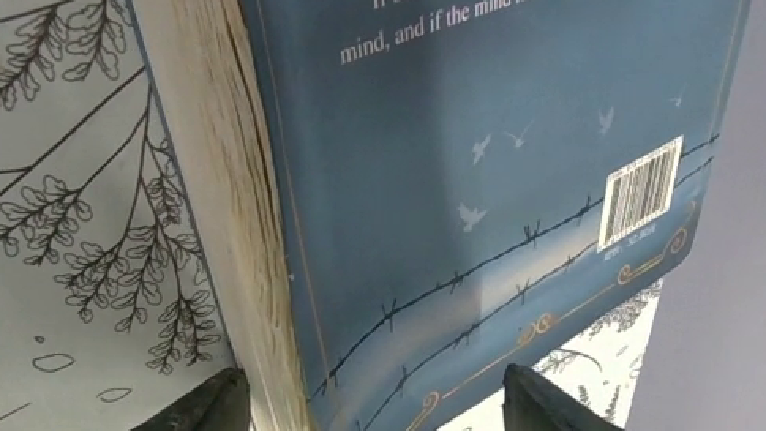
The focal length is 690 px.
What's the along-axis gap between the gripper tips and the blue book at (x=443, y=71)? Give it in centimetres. 2.0 centimetres.
